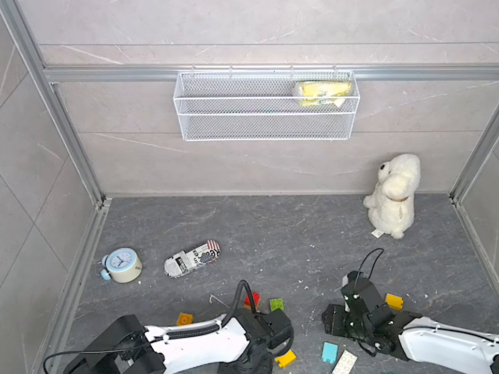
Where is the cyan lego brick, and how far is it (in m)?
(330, 350), 0.892 m
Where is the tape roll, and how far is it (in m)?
(123, 266), 1.010 m
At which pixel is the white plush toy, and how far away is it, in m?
(391, 206), 1.066 m
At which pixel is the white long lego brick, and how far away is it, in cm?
(342, 370), 85.5 cm
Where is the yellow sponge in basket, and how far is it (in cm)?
(316, 92), 86.4 cm
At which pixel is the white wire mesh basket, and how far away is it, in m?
(292, 105), 0.918 m
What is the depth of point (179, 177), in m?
1.215
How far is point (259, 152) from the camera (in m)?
1.139
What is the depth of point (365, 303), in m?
0.706
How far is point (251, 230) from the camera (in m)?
1.144
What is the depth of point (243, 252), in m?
1.086
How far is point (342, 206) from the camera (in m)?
1.208
